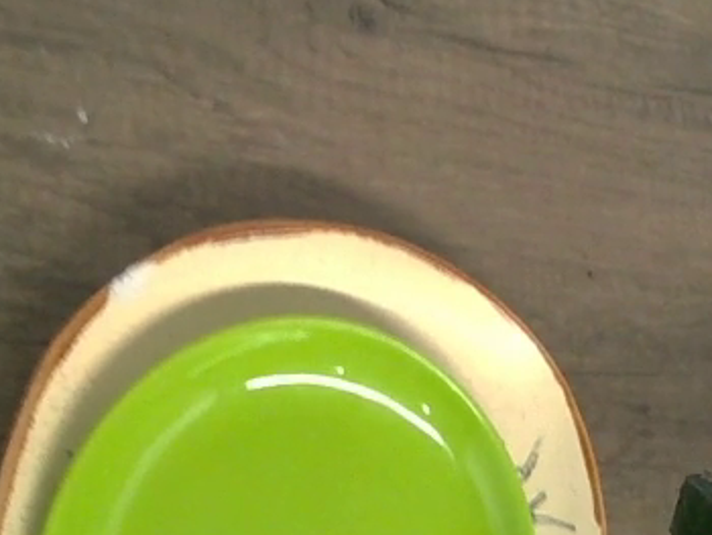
Is the robot hand farther right than the tan plate at pixel (226, 275)?
[A] Yes
[B] No
=> A
Camera directions only: what left/right, up/down and forward/back move takes the lime green plate at pixel (289, 529) to the tan plate at pixel (226, 275)?
[A] 1.9 cm to the left, 7.5 cm down, 0.3 cm forward
[B] 1.9 cm to the left, 7.5 cm up, 0.3 cm forward
=> B
